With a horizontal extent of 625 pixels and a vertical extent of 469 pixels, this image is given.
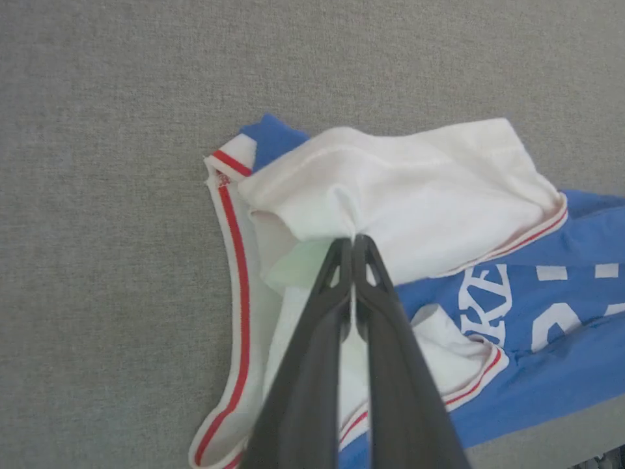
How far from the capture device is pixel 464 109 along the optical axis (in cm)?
19.6

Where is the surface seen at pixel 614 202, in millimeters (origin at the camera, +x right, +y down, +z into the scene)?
(220, -23, 206)

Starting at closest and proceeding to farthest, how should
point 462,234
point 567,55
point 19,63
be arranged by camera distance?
1. point 462,234
2. point 19,63
3. point 567,55

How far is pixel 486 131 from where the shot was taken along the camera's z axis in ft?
0.47

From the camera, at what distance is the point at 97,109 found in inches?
6.36

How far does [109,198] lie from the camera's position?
16.2cm

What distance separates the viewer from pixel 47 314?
6.27 inches

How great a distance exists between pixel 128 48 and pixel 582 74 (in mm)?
313

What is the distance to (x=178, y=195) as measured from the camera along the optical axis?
167mm

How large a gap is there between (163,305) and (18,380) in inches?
2.95

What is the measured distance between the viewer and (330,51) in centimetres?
18.2

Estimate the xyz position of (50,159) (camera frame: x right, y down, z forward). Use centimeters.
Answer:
(-12.7, -3.6, 15.9)

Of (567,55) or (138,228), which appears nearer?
(138,228)

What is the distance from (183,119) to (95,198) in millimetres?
58

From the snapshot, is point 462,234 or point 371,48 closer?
point 462,234

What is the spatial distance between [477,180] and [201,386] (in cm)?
17.3

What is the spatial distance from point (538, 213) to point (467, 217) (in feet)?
0.13

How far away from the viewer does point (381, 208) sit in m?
0.12

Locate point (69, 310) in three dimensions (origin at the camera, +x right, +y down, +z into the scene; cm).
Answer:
(-11.7, 3.7, 16.1)

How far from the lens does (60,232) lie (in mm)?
159

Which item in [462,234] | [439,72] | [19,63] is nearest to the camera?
[462,234]

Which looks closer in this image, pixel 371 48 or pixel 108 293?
pixel 108 293

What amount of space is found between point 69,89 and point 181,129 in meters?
0.06
